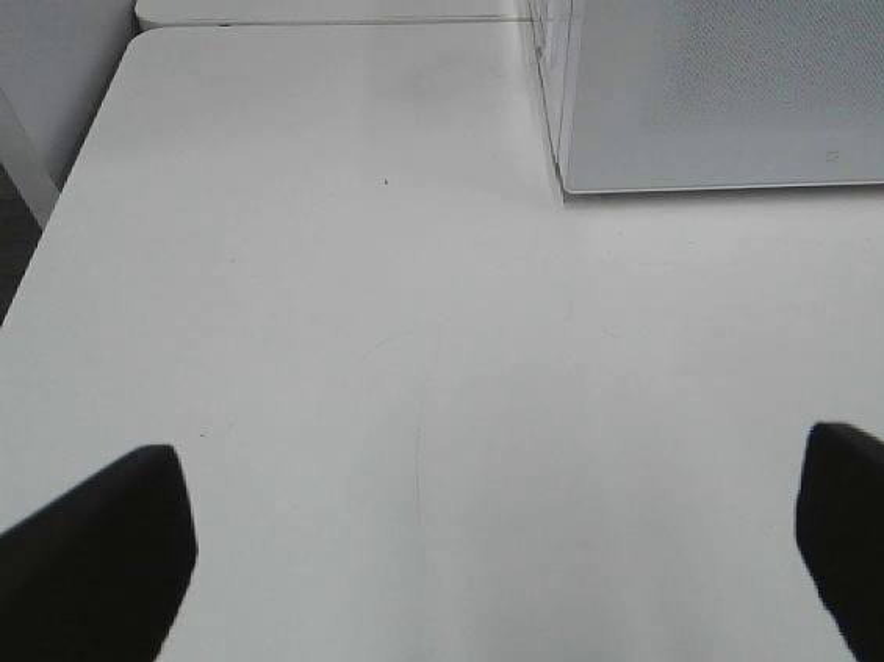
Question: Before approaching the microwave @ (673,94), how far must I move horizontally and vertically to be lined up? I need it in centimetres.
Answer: The lateral and vertical move bringing the gripper in line with the microwave is 11.2 cm right and 4.5 cm up.

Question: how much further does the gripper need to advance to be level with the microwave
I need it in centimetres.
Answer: The remaining forward travel before the fingers are even with the microwave is 38.8 cm.

